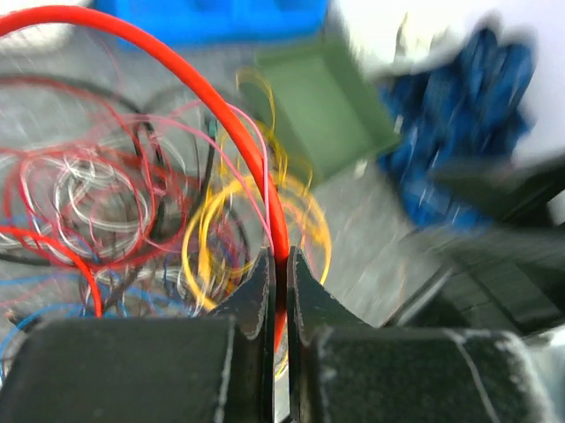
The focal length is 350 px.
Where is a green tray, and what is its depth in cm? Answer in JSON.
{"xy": [332, 122], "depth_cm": 55.6}
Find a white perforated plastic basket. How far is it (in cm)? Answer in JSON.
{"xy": [46, 37], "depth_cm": 36.8}
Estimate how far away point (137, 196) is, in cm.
36.8
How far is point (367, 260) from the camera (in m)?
0.51
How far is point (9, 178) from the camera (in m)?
0.33
